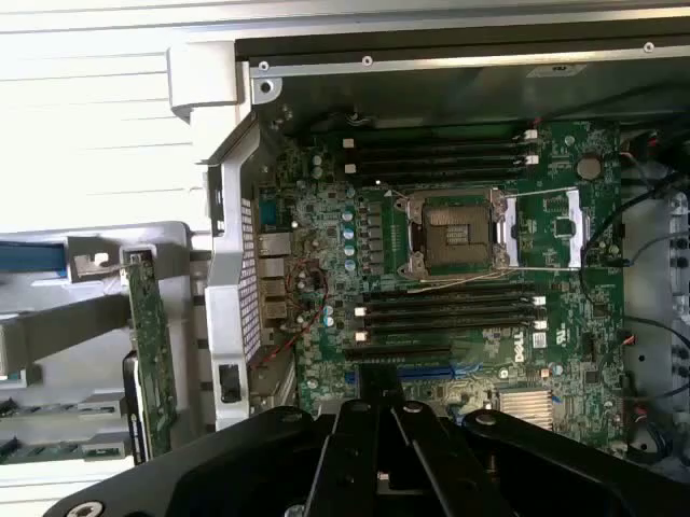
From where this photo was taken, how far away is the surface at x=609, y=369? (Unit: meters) ~0.363 meters
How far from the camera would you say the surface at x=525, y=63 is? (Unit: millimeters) ~205 millimeters
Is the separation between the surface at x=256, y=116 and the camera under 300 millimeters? yes
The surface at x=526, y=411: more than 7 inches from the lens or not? yes
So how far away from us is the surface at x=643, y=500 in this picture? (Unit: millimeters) ~74 millimeters
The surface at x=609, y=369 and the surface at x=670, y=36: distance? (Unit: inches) ~10.5 inches
